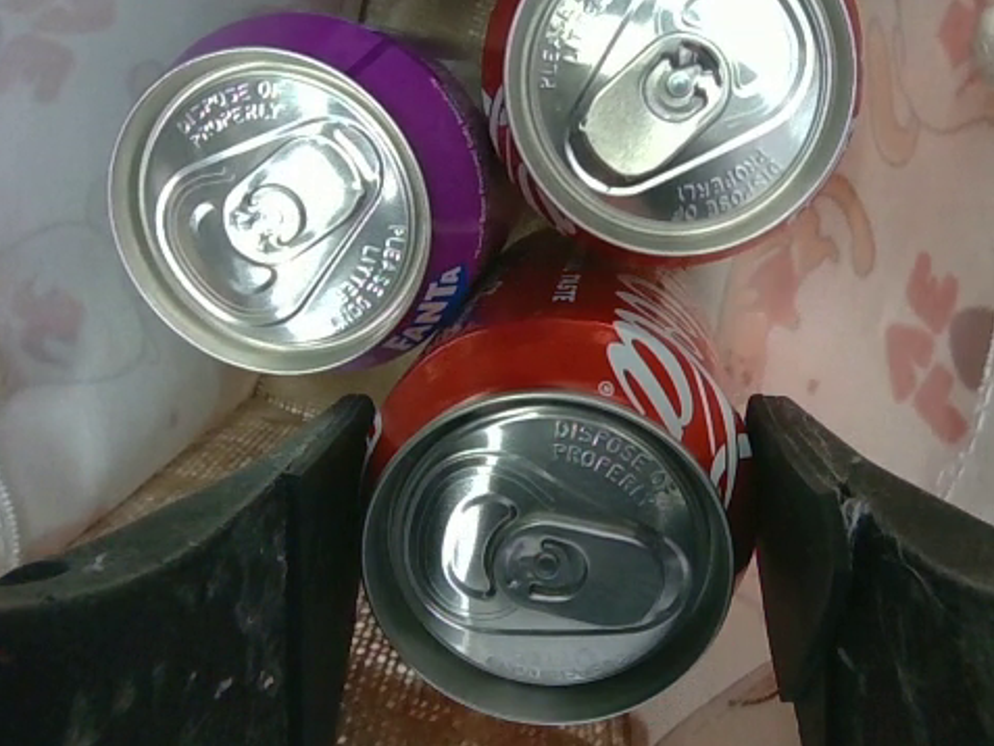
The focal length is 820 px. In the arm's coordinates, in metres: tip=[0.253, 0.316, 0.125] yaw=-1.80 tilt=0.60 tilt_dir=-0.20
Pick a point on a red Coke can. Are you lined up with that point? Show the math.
Red Coke can: at (559, 534)
Going straight down, the gripper lands at: (564, 408)
Offset right in the image: about 0.001 m
Offset up in the image: about -0.001 m
Image right, in the arm's axes = (cos(yaw), sin(yaw)) = (cos(-1.80), sin(-1.80)) = (-0.227, -0.974)
Image up, in the arm's axes = (-sin(yaw), cos(yaw)) = (0.974, -0.227)
Move = offset right * image right + offset up * image up = 0.001 * (-0.227, -0.974) + (-0.001) * (0.974, -0.227) = (-0.001, -0.001) m
Goal = tip + move = (0.253, 0.316) + (-0.001, -0.001) = (0.252, 0.315) m
Length of the move = sqrt((-0.001)^2 + (-0.001)^2) = 0.001 m
Lined up (within 0.02 m)? 0.001 < 0.02, so yes
